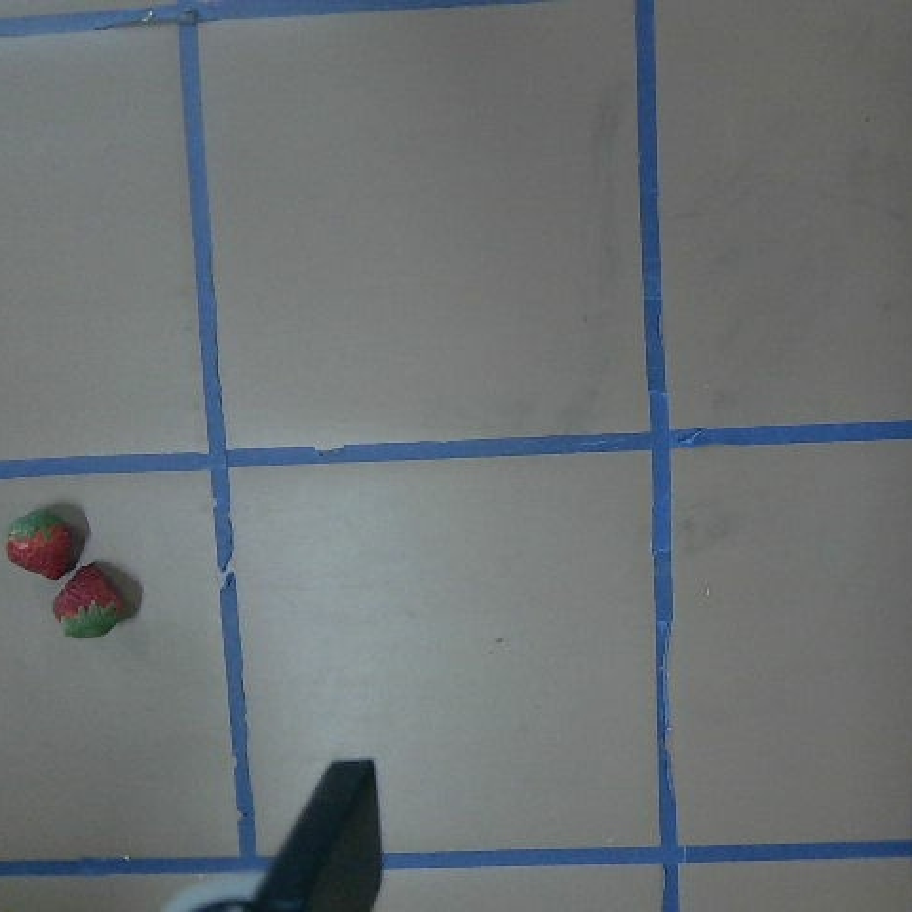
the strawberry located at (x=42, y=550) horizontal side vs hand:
left
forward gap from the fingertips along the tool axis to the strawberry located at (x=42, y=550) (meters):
0.305
